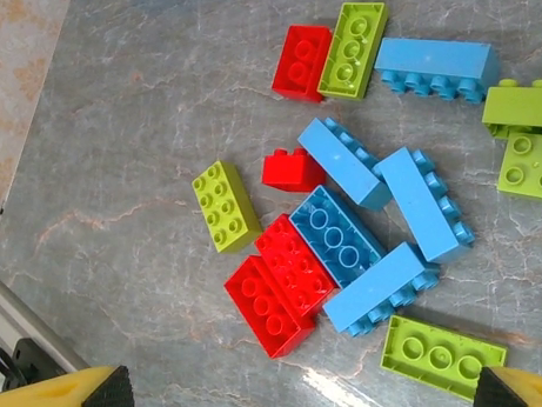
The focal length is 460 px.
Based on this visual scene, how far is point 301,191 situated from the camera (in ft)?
1.043

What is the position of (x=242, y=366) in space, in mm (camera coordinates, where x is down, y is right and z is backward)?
(119, -20, -334)

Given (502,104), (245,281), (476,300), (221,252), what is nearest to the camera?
(502,104)

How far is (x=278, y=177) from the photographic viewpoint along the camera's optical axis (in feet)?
0.993

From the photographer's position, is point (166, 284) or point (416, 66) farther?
point (166, 284)

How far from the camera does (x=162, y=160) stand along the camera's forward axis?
420 mm

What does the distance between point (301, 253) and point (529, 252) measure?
0.134 meters

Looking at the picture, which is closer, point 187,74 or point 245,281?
point 245,281

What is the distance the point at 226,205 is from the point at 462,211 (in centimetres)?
16.5

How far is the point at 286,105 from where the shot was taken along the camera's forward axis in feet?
1.140

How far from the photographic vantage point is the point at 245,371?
0.332 m

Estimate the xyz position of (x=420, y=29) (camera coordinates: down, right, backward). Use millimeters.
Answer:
(-112, 97, -293)

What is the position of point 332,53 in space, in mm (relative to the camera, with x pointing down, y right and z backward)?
(-103, 42, -315)

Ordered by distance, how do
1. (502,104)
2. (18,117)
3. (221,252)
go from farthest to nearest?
1. (18,117)
2. (221,252)
3. (502,104)

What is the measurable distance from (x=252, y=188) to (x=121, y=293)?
16.9 cm

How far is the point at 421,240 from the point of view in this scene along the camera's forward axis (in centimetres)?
24.0

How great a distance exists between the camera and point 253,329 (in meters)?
0.305

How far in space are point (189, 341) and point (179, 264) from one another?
0.064 meters

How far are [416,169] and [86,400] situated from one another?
0.688 feet

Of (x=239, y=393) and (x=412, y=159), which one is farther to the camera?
(x=239, y=393)

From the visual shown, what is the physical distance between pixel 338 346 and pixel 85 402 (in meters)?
0.237

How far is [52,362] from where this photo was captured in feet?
1.498

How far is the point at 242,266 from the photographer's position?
12.58 inches
